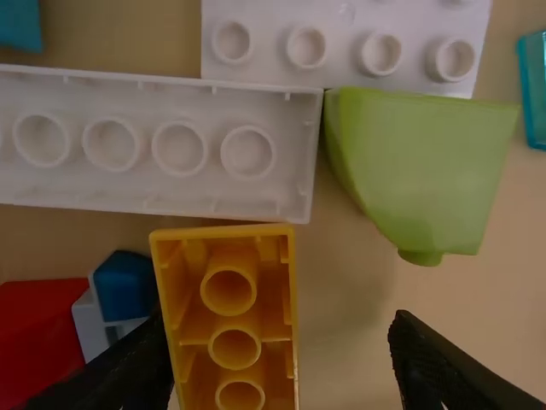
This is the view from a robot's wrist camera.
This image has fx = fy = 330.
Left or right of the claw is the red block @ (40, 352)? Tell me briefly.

Pretty sure it's left.

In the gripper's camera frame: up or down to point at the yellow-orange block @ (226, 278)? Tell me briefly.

It's up.

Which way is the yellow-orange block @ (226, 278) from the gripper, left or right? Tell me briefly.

Left!

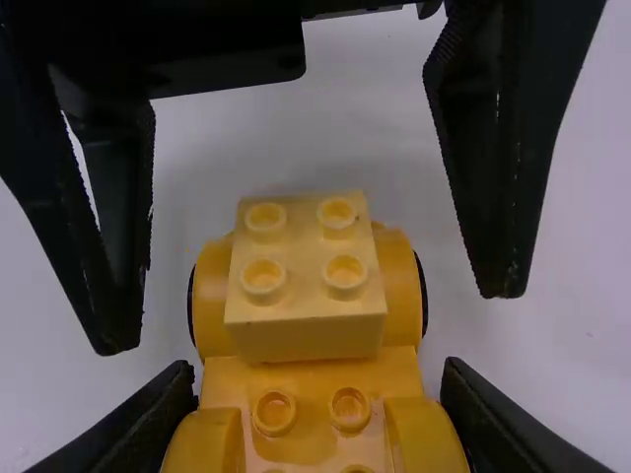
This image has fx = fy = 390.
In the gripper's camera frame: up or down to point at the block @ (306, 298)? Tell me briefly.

It's up.

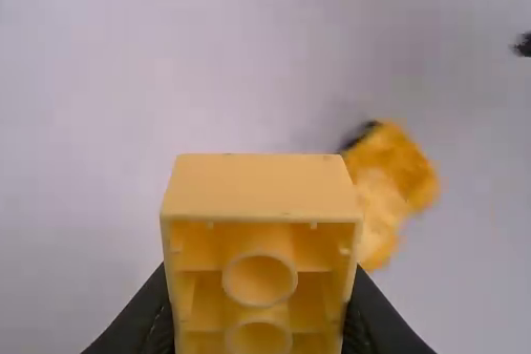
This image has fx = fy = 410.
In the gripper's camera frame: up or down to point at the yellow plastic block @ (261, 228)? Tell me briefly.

It's up.

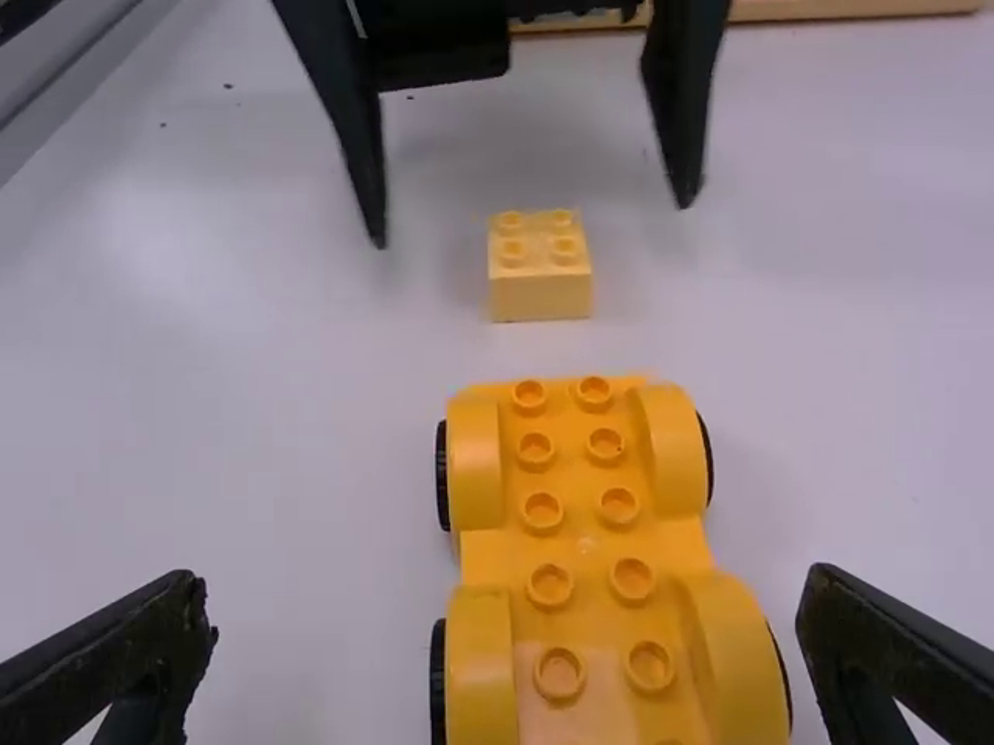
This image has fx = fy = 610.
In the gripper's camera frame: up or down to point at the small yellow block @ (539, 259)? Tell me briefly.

It's up.

